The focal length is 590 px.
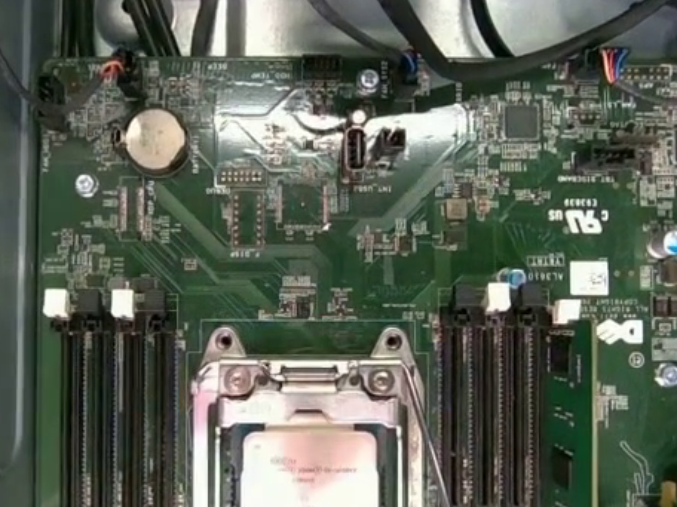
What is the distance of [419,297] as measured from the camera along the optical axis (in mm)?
199

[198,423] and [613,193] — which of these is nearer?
[198,423]

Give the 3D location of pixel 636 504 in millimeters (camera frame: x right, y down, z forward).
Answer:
(99, 84, 199)

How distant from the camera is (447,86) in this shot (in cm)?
20.8

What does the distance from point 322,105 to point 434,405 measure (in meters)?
0.106

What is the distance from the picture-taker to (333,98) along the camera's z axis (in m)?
0.204

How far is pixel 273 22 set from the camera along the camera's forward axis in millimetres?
219

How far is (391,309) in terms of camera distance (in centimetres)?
19.8

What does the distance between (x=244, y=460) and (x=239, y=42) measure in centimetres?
14.7

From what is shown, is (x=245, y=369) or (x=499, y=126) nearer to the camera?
(x=245, y=369)

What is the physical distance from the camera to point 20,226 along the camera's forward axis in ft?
0.597

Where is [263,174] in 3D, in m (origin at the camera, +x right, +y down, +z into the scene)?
(-0.025, -0.026, 0.199)

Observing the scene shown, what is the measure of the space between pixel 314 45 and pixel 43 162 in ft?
0.341

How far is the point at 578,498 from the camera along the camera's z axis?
17.1cm

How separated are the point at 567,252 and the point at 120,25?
0.582 feet

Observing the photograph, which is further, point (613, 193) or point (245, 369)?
point (613, 193)

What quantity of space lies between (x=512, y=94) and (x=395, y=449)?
12.6cm

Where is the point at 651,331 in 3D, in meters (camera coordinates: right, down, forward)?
(0.105, 0.026, 0.206)

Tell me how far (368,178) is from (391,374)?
6.5 centimetres

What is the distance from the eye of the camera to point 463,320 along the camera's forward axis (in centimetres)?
19.1

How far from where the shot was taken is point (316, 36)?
0.722 feet
